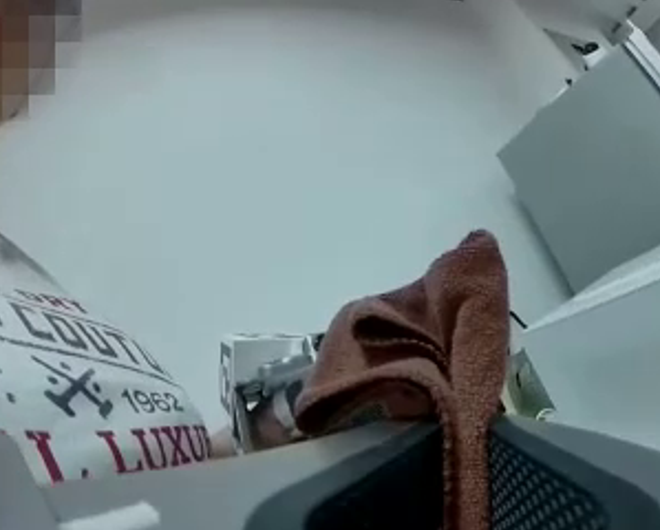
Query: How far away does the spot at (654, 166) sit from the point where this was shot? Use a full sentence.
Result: The spot at (654, 166) is at a depth of 0.502 m.
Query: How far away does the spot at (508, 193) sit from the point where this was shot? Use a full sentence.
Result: The spot at (508, 193) is at a depth of 1.056 m.
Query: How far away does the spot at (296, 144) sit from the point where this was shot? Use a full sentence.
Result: The spot at (296, 144) is at a depth of 1.025 m.
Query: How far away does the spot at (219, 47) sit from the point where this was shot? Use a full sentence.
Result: The spot at (219, 47) is at a depth of 1.150 m.
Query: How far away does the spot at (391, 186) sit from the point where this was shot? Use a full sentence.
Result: The spot at (391, 186) is at a depth of 1.006 m.
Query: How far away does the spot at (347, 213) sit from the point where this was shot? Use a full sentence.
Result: The spot at (347, 213) is at a depth of 0.956 m.
